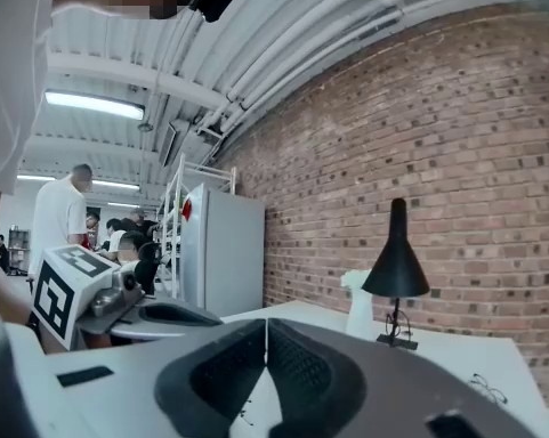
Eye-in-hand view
1. Taking depth into account, what's the distance between the surface at (152, 210) and the surface at (201, 159)? Use metres. Reply in plain English.
roughly 2.88m
2. Find the distance between the surface at (327, 147) and the camera. Use metres. Reply in plain English.
I'd estimate 1.14m.
3. The surface at (200, 306) nearer to the lens than the surface at (152, 210)? Reply YES or NO.
YES
